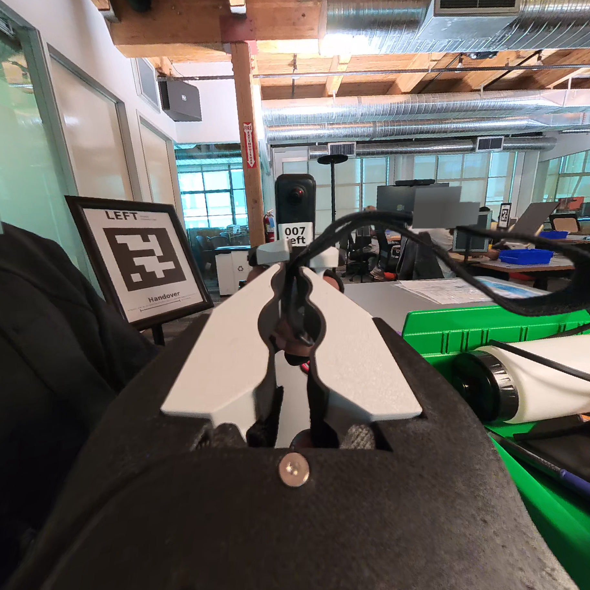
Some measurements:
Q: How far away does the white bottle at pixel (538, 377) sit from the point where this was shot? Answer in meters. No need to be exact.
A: Approx. 0.2 meters
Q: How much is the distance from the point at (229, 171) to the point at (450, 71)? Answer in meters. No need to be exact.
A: Approx. 3.8 meters
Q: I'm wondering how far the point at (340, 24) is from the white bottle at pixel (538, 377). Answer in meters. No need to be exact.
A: Approx. 2.9 meters
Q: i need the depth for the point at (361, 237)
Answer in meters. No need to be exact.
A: Approx. 4.3 meters
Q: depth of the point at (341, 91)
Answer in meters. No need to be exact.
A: Approx. 4.3 meters
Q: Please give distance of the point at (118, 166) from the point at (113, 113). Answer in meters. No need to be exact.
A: Approx. 0.5 meters
